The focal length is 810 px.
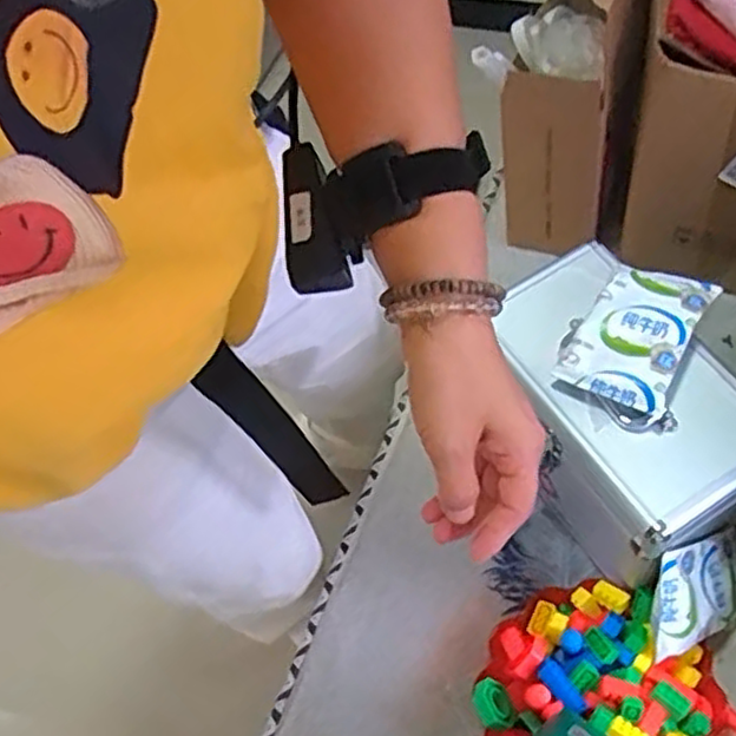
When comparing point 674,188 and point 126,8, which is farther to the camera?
point 674,188

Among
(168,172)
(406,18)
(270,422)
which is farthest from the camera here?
(270,422)

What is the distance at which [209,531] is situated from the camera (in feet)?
2.249

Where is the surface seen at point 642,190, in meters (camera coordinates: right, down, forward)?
(0.315, -0.202, 0.913)

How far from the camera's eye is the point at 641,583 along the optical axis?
71.5 centimetres

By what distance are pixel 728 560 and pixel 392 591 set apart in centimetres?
32.9

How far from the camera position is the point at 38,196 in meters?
0.239

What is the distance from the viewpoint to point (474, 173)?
38.7 cm

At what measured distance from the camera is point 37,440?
11.31 inches

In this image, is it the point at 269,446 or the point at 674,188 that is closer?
the point at 269,446

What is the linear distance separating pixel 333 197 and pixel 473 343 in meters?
0.101

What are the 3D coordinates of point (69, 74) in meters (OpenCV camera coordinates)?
(-0.084, -0.083, 0.246)

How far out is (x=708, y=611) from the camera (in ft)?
2.203

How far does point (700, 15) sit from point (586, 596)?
1.794 feet

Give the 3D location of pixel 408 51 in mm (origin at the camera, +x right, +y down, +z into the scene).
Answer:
(19, -141, 374)

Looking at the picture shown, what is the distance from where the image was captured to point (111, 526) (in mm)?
624

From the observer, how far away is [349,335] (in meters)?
0.802

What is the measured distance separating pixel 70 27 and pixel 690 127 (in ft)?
2.331

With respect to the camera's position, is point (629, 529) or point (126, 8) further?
point (629, 529)

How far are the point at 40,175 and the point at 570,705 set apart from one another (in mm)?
600

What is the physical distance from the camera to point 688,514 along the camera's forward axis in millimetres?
618

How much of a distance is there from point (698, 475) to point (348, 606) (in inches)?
14.73

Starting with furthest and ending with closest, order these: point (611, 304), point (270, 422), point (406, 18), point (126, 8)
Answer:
point (611, 304)
point (270, 422)
point (406, 18)
point (126, 8)
